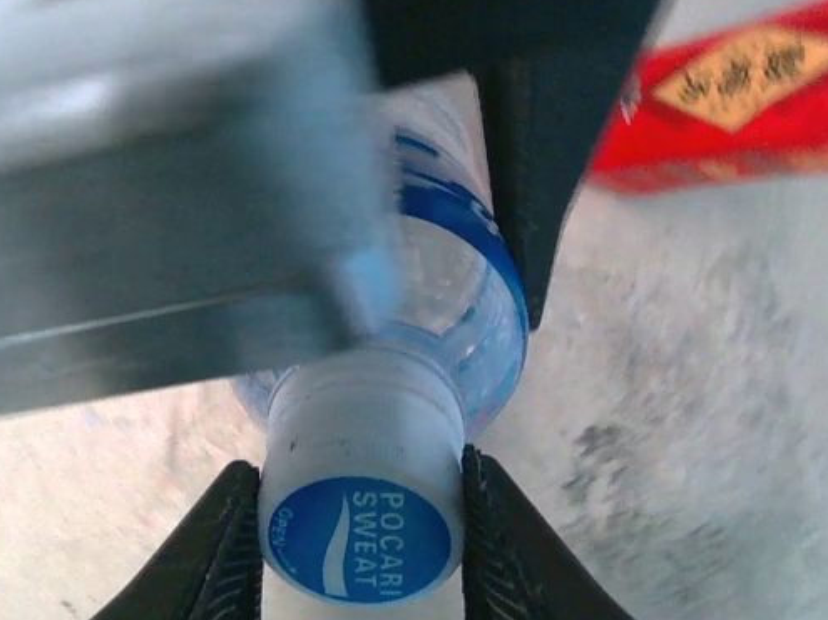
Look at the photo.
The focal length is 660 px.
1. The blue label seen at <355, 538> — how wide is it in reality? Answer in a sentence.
The true width of the blue label seen at <355, 538> is 1.9 cm.
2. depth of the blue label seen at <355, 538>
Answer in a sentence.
The blue label seen at <355, 538> sits 8.8 cm from the camera.
